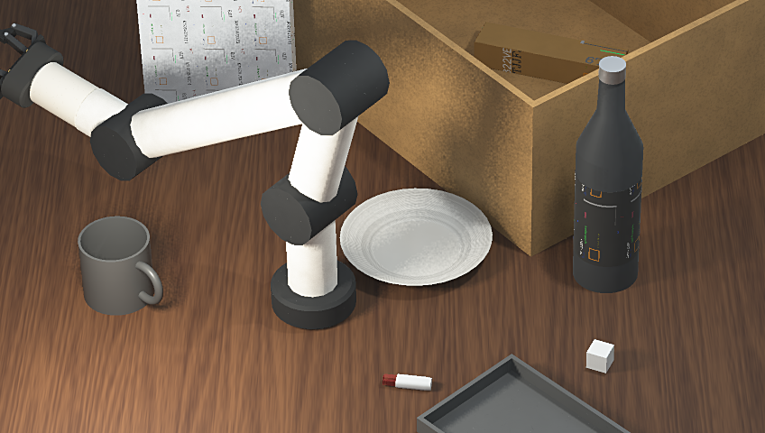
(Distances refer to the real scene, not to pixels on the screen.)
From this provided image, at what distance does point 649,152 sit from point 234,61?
0.525m

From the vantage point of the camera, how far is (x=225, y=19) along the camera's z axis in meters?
3.604

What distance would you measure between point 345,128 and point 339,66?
0.259 ft

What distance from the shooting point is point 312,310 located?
3.372 meters

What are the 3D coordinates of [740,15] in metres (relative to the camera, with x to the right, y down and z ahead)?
(0.423, -0.237, 3.505)

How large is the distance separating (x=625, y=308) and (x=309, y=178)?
416 mm

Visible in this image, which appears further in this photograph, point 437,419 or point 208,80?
point 208,80

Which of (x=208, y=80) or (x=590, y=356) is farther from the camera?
(x=208, y=80)

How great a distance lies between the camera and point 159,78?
3.665m

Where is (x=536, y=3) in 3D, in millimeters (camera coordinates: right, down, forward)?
(201, -279, 3880)

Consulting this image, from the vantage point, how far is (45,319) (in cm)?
341.7

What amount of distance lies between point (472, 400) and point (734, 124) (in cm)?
55.6

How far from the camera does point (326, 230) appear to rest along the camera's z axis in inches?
131.18

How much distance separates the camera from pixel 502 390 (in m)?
3.304

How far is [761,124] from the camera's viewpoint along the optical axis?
364.7 cm

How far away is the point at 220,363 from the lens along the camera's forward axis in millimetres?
3352
